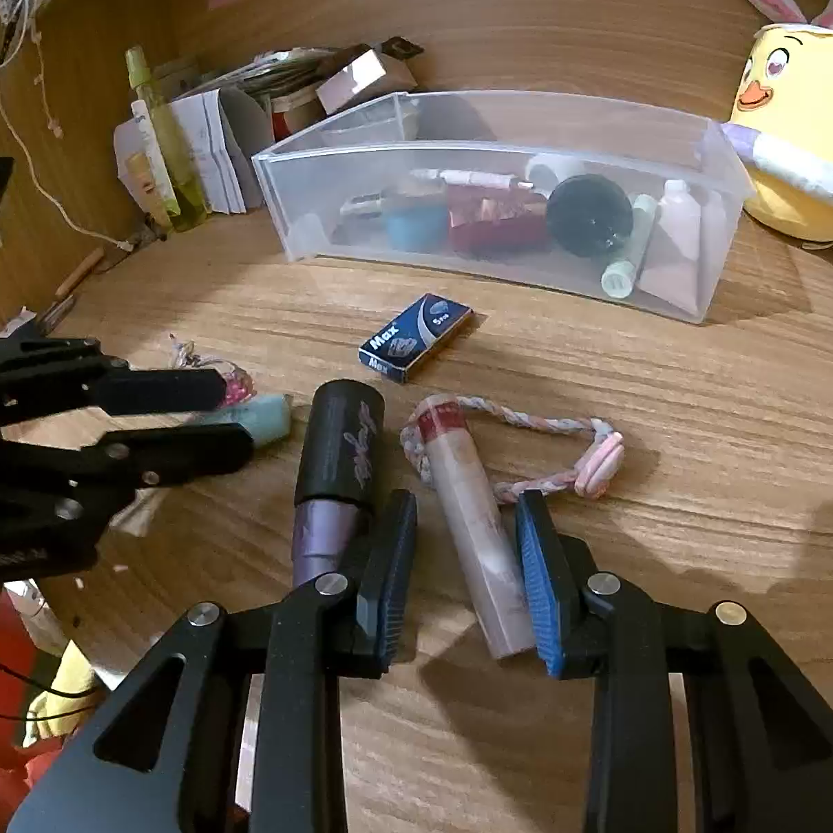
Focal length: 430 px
[request] To pick up the pale pink tube @ column 487, row 555, how wide is it across in centimeters? Leave out the unit.
[reply] 1.4
[request] I want to know how far the pale pink tube @ column 487, row 555 is from the camera. I need it in centimeters. Leave out the unit.
[reply] 10.5
